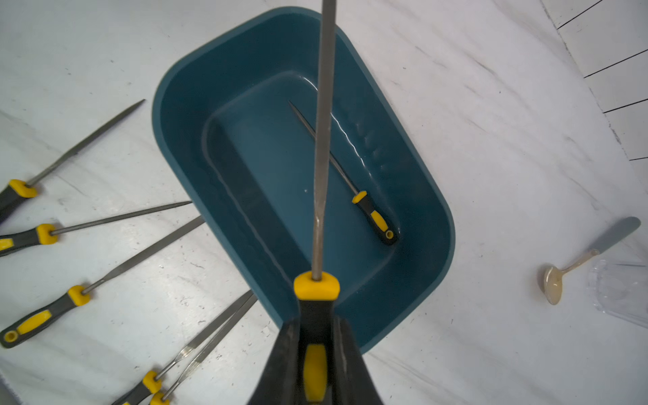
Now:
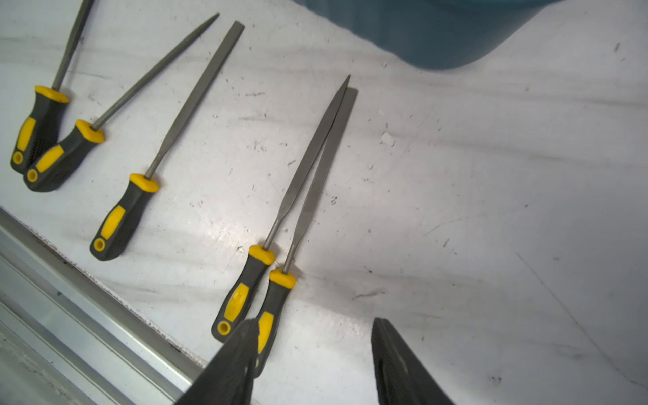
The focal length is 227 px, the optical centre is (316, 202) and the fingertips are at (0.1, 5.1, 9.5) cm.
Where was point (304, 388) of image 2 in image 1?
out of view
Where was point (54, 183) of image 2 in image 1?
out of view
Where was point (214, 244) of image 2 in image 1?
[117, 357]
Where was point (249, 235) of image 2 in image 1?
[149, 360]
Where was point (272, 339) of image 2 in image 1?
out of view
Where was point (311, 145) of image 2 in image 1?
[220, 316]
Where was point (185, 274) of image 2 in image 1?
[81, 373]
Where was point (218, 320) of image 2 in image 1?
out of view
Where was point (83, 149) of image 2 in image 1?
[31, 244]
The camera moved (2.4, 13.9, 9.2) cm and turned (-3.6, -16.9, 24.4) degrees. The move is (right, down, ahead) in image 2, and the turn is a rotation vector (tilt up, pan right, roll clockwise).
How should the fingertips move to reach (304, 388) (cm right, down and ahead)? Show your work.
Match in image 1: out of view, so can't triangulate
Depth by eye ≈ 14.7 cm
Right of the camera ≈ -0.8 cm
Down from the camera ≈ 11.2 cm
From the fingertips = (right, down, depth) - fingertips = (-0.8, 11.2, 14.7) - (0.1, 5.1, 9.5) = (-0.9, 6.1, 5.2) cm
Between the fingers? no
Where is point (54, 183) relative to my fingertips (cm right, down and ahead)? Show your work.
Match in image 1: out of view, so can't triangulate
Depth by eye ≈ 16.3 cm
Right of the camera = (x - centre x) * depth / focal length = (54 - 316) * 16.3 / 227 = -18.8 cm
Down from the camera = (y - centre y) * depth / focal length = (183 - 202) * 16.3 / 227 = -1.4 cm
From the fingertips = (right, down, depth) - fingertips = (-18.8, -1.4, 16.3) - (0.1, 5.1, 9.5) = (-18.9, -6.5, 6.8) cm
Between the fingers? no
